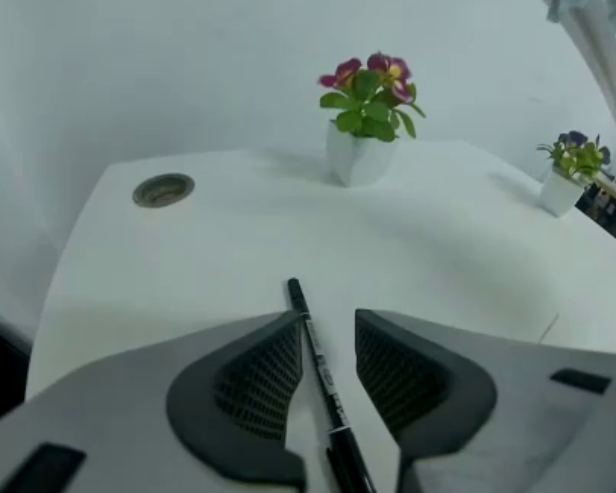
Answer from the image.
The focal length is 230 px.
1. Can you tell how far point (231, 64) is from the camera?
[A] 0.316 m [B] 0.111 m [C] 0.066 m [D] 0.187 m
[A] 0.316 m
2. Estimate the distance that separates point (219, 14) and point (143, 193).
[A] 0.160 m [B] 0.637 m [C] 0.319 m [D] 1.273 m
[C] 0.319 m
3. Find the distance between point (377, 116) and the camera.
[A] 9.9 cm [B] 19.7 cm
[B] 19.7 cm
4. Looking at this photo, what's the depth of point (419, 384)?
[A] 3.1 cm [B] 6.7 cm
[B] 6.7 cm
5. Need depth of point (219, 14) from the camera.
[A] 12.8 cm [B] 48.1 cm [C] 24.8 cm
[C] 24.8 cm
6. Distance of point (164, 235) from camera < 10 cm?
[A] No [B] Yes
[A] No
